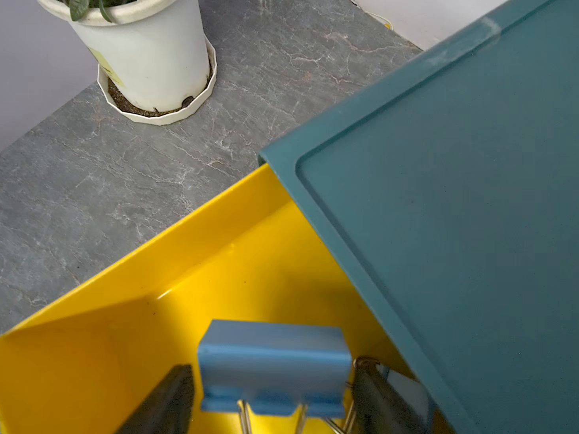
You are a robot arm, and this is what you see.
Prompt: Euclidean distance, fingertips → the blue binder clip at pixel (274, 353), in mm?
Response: The fingertips are 15 mm from the blue binder clip at pixel (274, 353).

